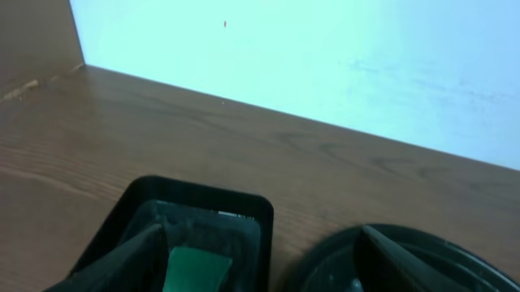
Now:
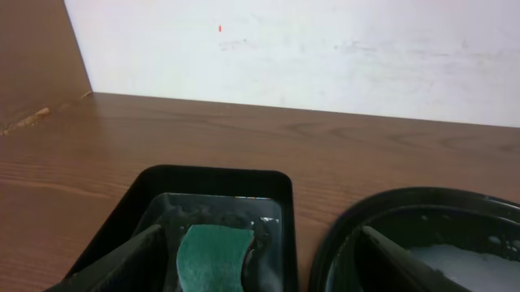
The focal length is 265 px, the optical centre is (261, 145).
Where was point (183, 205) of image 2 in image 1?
[169, 216]
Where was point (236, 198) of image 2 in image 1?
[219, 214]
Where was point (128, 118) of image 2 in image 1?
[121, 103]
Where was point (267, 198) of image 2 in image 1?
[248, 217]
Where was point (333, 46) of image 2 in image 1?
[336, 61]
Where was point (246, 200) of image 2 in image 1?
[228, 217]
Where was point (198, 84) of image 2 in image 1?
[196, 75]
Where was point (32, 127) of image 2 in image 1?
[20, 102]
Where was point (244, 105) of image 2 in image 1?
[239, 103]
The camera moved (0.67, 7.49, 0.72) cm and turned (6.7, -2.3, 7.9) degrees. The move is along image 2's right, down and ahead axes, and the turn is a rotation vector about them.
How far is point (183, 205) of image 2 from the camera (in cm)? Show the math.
In image 1: (169, 216)
Lens distortion: small
Corrected for the turn = (169, 216) rotated by (-6.7, 2.3, -7.9) degrees = (190, 261)
Disparity in y = 261 − 205 = 56 px
Pixels from centre = 261 − 145 = 116 px
Depth = (focal length × move down − pixels from centre × move ahead) ÷ disparity = (265 × 7.49 − 116 × 0.72) ÷ 56 = (1984.85 − 83.52) ÷ 56 = 1901.33 ÷ 56 = 34.0 cm
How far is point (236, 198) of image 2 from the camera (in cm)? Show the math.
In image 1: (219, 214)
Lens distortion: small
Corrected for the turn = (219, 214) rotated by (-6.7, 2.3, -7.9) degrees = (241, 252)
Disparity in y = 252 − 198 = 54 px
Pixels from centre = 252 − 145 = 107 px
Depth = (focal length × move down − pixels from centre × move ahead) ÷ disparity = (265 × 7.49 − 107 × 0.72) ÷ 54 = (1984.85 − 77.04) ÷ 54 = 1907.81 ÷ 54 = 35.3 cm
